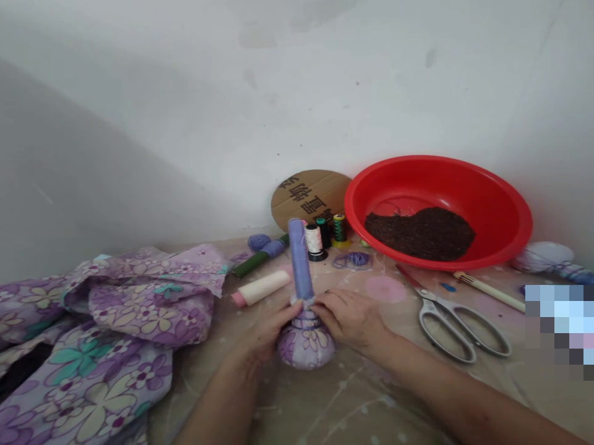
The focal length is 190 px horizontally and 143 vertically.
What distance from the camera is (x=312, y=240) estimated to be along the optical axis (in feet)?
1.646

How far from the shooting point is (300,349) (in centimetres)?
24.7

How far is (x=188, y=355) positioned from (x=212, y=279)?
0.159 metres

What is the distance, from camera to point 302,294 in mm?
294

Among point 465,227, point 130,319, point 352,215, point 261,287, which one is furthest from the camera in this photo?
point 465,227

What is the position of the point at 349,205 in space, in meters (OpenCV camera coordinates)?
(0.127, -0.054, 0.458)

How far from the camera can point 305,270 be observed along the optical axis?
1.021ft

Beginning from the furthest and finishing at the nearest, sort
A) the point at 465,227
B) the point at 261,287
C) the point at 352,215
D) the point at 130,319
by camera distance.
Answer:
the point at 465,227 > the point at 352,215 > the point at 261,287 > the point at 130,319

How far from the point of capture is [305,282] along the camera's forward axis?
30.5 centimetres

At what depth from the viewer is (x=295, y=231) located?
1.059 feet

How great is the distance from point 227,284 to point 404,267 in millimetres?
427

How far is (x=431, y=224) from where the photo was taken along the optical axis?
0.518 meters

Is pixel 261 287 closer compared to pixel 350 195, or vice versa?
pixel 261 287

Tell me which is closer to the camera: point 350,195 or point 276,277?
point 276,277

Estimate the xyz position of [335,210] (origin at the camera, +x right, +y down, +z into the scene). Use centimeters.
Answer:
(11.7, -4.9, 58.3)

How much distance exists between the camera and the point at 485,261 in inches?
15.03

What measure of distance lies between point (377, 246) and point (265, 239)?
0.324 meters

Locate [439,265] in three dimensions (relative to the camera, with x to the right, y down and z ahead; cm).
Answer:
(29.6, 12.0, 39.0)

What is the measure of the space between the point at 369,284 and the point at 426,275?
0.130 meters

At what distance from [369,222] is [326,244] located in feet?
0.501

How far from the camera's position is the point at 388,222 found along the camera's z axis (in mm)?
544

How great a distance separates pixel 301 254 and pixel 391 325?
0.737 ft

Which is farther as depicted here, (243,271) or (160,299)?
(243,271)
